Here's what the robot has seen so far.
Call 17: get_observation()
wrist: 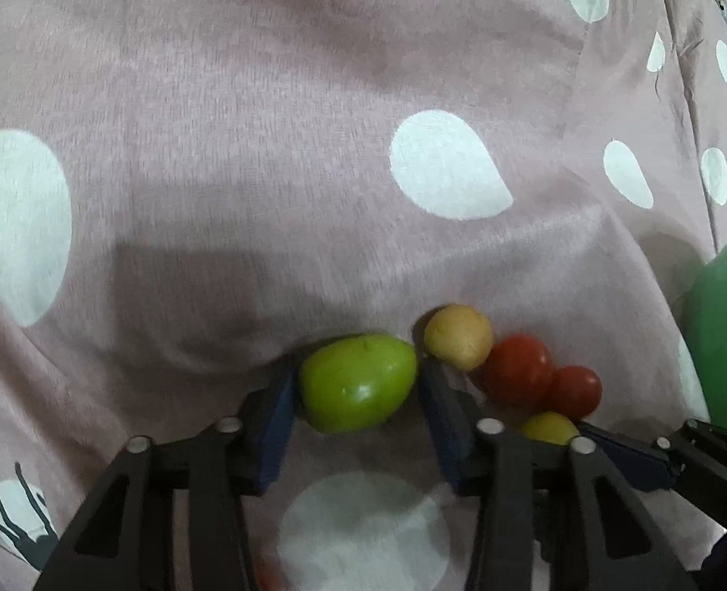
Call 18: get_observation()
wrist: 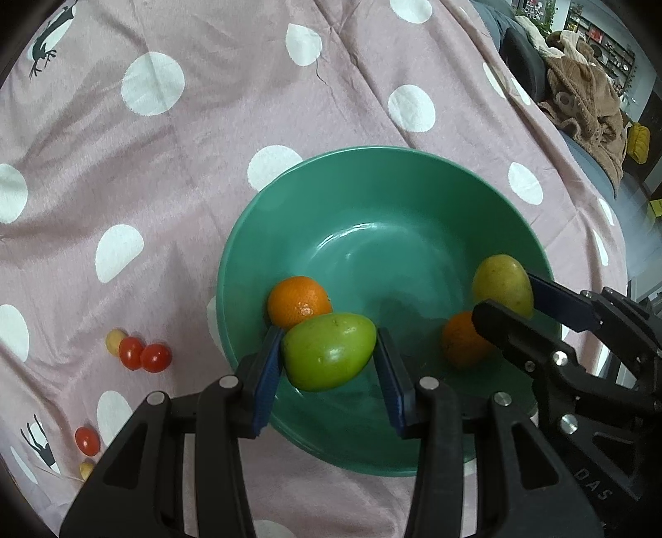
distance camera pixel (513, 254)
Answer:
6.1 inches.
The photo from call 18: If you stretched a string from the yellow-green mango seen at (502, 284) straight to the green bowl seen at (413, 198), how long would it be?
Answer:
4.9 inches.
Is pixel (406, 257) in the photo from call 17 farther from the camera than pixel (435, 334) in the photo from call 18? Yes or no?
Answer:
No.
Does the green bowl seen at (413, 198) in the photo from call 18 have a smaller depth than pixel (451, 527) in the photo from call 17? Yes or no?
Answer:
No.
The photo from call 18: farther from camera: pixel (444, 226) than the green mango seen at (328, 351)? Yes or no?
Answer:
Yes.
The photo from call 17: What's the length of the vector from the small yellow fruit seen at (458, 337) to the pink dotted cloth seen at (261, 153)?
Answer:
4.0 inches.
